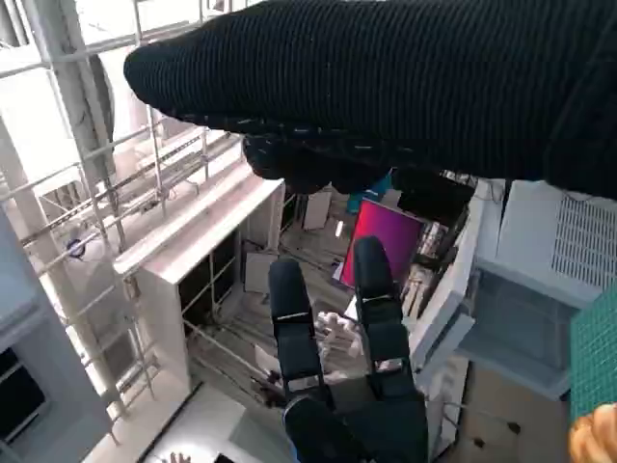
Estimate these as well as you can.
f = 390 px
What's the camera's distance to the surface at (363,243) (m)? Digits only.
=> 0.187
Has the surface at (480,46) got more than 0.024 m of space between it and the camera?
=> yes
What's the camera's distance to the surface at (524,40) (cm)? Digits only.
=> 5.6
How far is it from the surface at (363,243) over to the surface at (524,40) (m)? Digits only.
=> 0.136
